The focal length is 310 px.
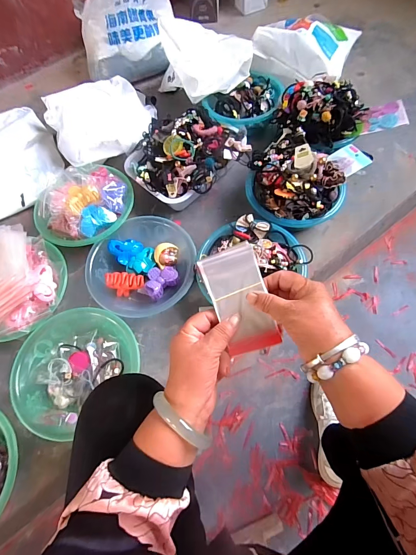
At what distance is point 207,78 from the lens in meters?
0.848

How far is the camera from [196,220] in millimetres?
795

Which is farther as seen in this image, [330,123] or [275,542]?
[330,123]

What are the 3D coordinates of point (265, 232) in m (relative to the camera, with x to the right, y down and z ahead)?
(0.126, -0.098, 0.670)

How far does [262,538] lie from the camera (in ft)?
2.074

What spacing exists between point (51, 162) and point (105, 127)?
0.209 metres

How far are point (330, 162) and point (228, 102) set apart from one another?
33.7cm

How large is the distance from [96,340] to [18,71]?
104.4cm

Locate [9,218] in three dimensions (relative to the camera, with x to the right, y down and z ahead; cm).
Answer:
(-54.4, -16.1, 84.2)

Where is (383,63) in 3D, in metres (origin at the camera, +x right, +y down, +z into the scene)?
(0.586, -0.712, 1.025)

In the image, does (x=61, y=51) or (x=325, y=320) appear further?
(x=61, y=51)

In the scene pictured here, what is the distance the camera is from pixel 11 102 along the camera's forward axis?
1084mm

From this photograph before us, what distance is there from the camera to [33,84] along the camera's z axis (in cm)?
109.2

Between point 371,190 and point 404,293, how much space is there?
32.2cm

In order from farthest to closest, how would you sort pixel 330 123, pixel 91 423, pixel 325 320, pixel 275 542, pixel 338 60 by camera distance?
pixel 338 60 → pixel 330 123 → pixel 275 542 → pixel 91 423 → pixel 325 320

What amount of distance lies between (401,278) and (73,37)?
1.398m

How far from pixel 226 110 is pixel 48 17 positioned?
0.750 metres

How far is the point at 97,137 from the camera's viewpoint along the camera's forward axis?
2.552 feet

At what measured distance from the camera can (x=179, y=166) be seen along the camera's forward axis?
0.722 metres

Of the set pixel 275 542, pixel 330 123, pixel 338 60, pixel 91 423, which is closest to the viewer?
pixel 91 423

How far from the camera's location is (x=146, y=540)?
0.899ft

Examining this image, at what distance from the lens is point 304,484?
0.691m

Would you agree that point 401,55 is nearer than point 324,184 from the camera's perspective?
No
